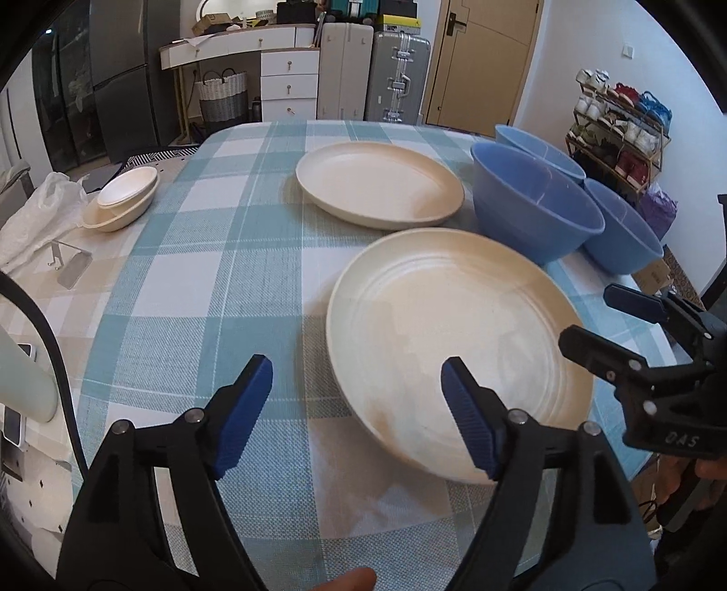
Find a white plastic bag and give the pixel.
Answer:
[41,213]

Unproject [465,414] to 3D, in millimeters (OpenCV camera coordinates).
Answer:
(40, 47, 89)

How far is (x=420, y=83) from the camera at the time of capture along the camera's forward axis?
1737 mm

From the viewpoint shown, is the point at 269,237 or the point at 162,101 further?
the point at 162,101

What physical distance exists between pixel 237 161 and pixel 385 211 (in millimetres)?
306

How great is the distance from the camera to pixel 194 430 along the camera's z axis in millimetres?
64

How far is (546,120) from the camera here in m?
2.098

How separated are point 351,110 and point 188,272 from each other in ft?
7.103

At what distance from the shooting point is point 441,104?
8.000 feet

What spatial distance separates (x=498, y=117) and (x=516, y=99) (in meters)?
0.364

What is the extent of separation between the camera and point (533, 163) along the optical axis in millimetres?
355

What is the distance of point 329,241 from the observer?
32.1cm

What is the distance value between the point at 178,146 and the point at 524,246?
2.456 meters

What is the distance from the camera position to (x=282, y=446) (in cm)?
17.5

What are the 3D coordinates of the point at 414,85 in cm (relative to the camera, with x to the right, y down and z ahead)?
(45.8, -158.1, 175.4)

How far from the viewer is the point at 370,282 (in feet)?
0.805

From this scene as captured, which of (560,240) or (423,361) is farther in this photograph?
(560,240)

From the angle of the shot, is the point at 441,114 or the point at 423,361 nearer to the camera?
the point at 423,361
